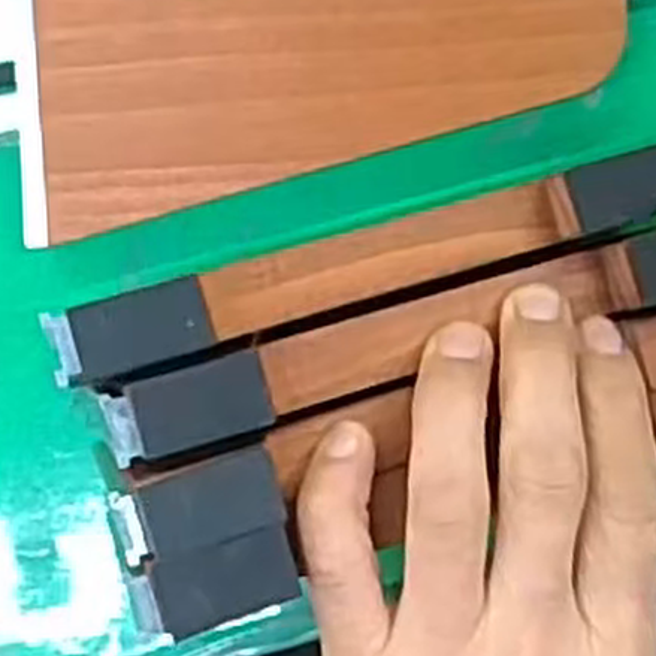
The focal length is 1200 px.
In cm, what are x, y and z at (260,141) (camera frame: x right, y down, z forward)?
(-1.7, -4.7, 30.2)

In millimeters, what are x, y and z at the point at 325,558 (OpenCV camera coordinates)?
(-1, 45, 240)

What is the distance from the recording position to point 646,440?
9.99 inches

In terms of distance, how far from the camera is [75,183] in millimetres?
300

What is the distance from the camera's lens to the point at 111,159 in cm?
30.0

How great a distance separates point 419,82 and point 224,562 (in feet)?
0.433

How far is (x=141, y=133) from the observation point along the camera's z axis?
0.300 meters

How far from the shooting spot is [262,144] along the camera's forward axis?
0.302 meters

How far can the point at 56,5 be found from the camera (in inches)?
11.61

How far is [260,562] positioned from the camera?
238mm

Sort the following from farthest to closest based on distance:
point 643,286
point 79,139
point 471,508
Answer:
point 79,139 > point 643,286 > point 471,508

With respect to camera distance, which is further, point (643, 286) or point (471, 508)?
point (643, 286)

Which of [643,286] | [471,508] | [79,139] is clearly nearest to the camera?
[471,508]

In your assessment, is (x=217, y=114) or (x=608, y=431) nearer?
(x=608, y=431)

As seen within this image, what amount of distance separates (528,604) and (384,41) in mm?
142

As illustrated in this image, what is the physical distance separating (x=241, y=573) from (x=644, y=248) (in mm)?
110

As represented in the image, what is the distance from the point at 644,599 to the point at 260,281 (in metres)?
0.102

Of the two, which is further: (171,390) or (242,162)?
(242,162)

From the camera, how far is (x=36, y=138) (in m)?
0.300

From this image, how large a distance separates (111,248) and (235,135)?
0.046 meters

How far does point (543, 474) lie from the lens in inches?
9.36

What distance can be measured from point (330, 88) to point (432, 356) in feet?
0.272

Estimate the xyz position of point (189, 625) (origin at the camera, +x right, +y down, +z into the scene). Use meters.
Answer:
(-0.027, 0.057, 0.234)
